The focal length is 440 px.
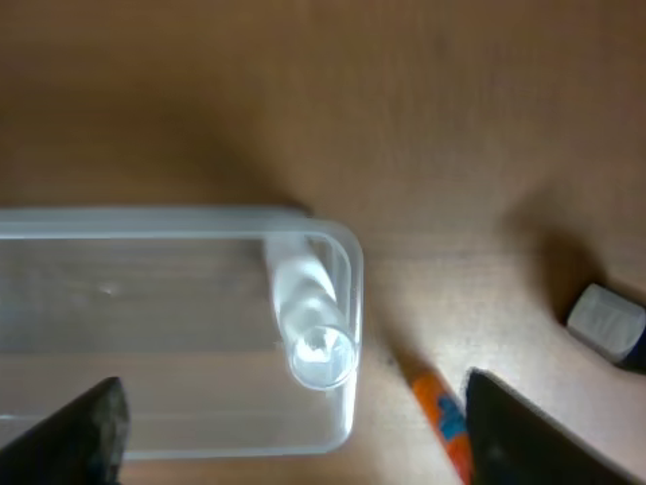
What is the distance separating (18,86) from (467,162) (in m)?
0.312

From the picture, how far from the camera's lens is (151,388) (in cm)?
33.4

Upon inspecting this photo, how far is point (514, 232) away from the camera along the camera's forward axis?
13.38 inches

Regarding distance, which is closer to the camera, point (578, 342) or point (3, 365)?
point (3, 365)

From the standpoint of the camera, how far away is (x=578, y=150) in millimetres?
330

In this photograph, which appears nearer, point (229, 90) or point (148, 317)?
point (229, 90)

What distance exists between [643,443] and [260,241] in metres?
0.379

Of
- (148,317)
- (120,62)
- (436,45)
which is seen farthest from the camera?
(148,317)

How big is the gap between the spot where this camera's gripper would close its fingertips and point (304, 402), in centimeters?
27.7

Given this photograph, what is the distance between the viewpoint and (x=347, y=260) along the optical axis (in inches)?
8.74

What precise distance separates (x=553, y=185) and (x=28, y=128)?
1.222 feet

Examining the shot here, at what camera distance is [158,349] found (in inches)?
12.85

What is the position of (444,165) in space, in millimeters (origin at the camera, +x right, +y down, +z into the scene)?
(86, -55, 320)

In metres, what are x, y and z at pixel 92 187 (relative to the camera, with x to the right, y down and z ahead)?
(-0.161, -0.038, 0.290)

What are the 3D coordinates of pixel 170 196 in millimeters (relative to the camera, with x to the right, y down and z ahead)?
(-108, -33, 299)

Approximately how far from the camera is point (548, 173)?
332 millimetres

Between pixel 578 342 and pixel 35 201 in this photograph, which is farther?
pixel 578 342

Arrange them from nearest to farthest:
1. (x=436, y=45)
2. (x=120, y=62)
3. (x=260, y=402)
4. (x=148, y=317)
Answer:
(x=120, y=62)
(x=436, y=45)
(x=148, y=317)
(x=260, y=402)

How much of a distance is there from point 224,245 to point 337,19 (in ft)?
0.560

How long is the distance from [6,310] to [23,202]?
0.085 metres

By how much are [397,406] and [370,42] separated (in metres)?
0.279

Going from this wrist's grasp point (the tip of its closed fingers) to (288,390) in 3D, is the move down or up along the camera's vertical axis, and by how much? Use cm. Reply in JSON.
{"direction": "down", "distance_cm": 8.4}

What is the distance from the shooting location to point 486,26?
300 millimetres

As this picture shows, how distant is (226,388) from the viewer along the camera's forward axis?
0.343 m

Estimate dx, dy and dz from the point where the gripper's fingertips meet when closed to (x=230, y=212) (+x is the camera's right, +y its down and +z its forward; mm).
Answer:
(-56, -56, 213)

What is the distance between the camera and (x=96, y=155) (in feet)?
0.936

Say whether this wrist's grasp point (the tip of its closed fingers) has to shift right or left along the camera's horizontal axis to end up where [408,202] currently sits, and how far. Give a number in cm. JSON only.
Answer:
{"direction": "right", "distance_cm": 7.1}
